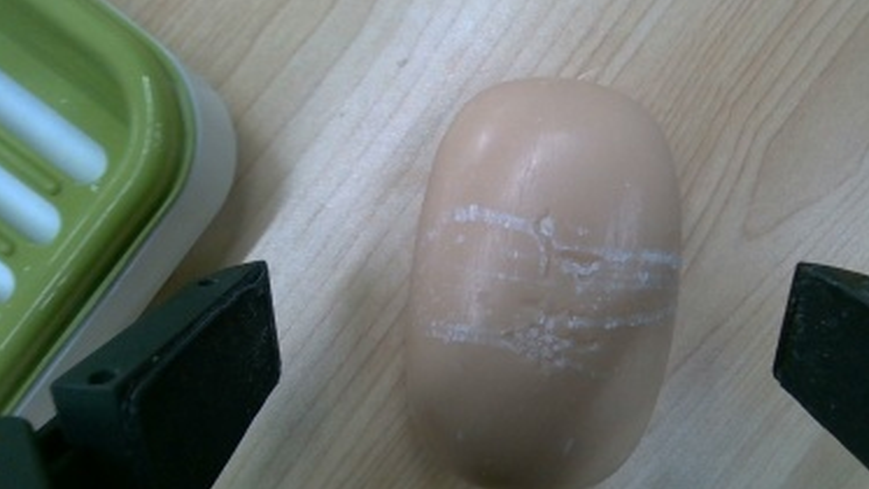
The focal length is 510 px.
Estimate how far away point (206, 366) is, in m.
0.069
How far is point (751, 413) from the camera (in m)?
0.130
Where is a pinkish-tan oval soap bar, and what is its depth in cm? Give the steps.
Pixel: (546, 271)
Edge pixels: (413, 270), (674, 302)
Apparent size = √((674 - 413)² + (302 - 270)²) = 263 px
Physical size ≈ 5.5 cm
Depth = focal length × physical size / apparent size = 510 × 5.5 / 263 = 10.7 cm
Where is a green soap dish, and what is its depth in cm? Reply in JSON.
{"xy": [108, 140], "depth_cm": 11.4}
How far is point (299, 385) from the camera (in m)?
0.126
